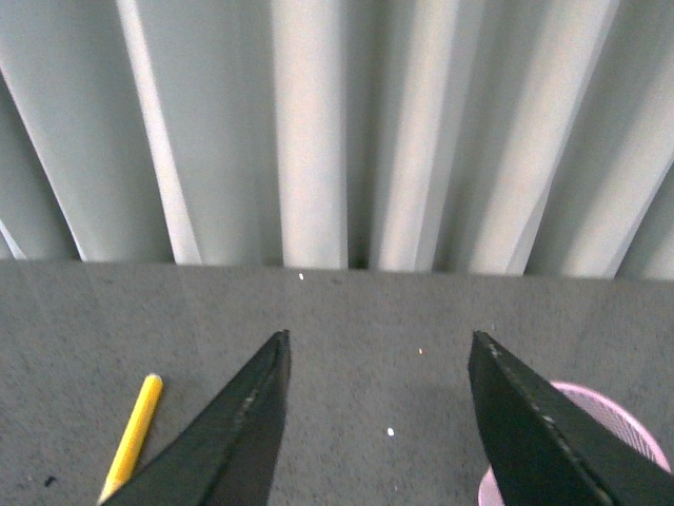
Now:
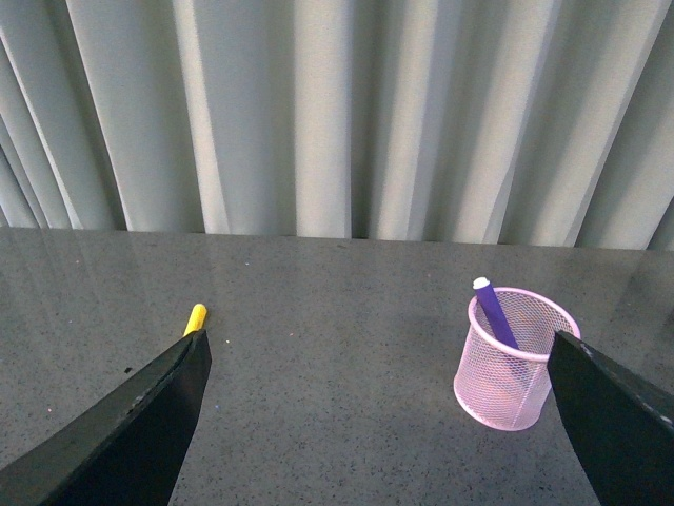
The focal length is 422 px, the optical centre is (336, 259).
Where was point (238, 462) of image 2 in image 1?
out of view
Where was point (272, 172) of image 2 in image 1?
[251, 191]
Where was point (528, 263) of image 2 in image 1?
[561, 302]
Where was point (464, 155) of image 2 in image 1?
[486, 171]
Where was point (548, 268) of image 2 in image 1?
[586, 309]
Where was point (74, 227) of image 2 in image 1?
[16, 257]
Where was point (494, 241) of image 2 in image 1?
[519, 272]
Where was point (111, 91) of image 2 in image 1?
[39, 97]
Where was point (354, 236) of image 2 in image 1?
[351, 267]
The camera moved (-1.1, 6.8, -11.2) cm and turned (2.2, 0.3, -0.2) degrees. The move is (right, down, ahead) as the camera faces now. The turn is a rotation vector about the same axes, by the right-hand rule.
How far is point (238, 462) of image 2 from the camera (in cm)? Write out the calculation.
Same point in image 1: out of view, so can't triangulate
Depth by eye ≈ 34.2 cm
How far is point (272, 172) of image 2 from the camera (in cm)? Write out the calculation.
Same point in image 1: (251, 191)
Lens distortion: small
With the camera's turn undone = (251, 191) rotated by (-2.2, -0.3, 0.2) degrees = (249, 207)
Disparity in y = 207 − 172 = 35 px
Pixels from centre = 207 − 259 = -52 px
Depth = (focal length × move down − pixels from centre × move ahead) / disparity = (422 × 6.8 − (-52) × (-11.2)) / 35 = (2869.6 − 582.4) / 35 = 2287.2 / 35 = 65.3 cm
